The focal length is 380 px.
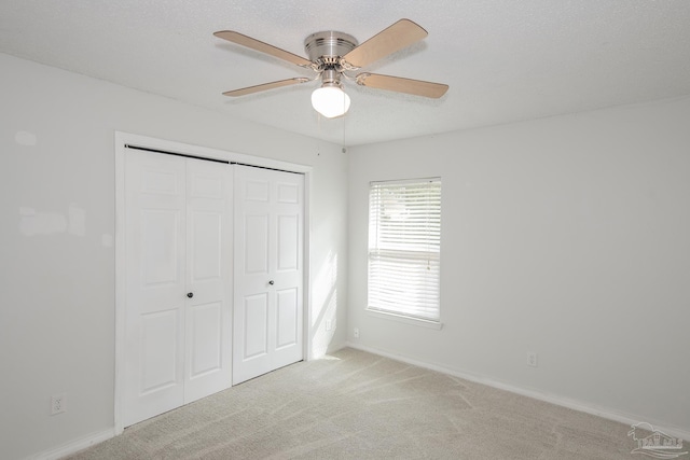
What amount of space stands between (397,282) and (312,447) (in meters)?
2.15

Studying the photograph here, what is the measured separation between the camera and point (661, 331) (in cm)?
288

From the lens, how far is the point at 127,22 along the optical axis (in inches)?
73.9

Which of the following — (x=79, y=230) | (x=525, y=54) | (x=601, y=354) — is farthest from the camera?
(x=601, y=354)

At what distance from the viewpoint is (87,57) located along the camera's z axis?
7.54 feet

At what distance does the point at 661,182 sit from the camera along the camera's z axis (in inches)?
113

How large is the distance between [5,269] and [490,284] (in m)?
3.75

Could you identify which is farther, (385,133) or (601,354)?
(385,133)

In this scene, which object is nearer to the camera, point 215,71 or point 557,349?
point 215,71

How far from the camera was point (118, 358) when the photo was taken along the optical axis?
8.98 feet

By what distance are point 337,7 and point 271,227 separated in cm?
250

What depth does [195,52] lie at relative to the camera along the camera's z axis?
2.19 m

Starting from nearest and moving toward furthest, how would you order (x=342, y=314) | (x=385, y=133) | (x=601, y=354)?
(x=601, y=354) → (x=385, y=133) → (x=342, y=314)

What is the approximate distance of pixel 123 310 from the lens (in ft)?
9.07

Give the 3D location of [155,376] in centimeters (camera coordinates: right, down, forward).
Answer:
(-150, 116, 299)

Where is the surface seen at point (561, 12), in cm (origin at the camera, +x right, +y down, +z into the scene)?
(98, -99, 172)

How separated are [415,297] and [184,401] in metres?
2.48

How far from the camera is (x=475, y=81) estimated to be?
2.57 m

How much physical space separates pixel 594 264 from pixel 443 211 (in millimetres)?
1423

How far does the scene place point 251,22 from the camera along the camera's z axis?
73.0 inches

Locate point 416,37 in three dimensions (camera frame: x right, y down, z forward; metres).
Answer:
(0.26, -0.69, 1.36)

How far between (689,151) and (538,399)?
232 centimetres
